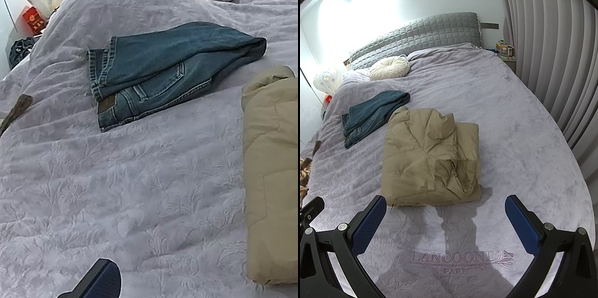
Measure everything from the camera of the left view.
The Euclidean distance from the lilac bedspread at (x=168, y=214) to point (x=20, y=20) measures 211.5 cm.
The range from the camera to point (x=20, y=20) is 195.0 cm.
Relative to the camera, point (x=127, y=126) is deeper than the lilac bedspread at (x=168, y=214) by 16.5 cm.
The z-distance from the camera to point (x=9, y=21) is 188.0 cm.
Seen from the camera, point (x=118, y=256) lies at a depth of 43.9 cm.
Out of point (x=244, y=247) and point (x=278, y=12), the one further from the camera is point (x=278, y=12).
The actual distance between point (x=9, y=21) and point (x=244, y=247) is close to 221.4 cm.
